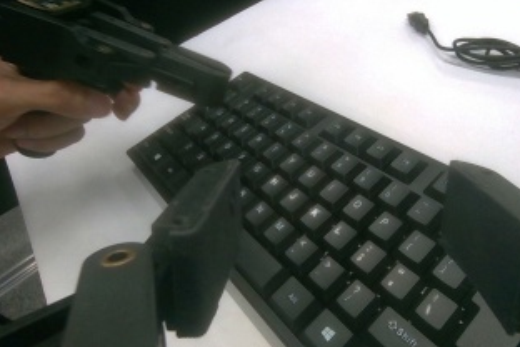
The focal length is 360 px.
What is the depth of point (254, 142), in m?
0.26
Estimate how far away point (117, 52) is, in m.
0.19
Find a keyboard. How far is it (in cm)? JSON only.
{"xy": [347, 277], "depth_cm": 17.2}
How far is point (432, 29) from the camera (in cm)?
35.9
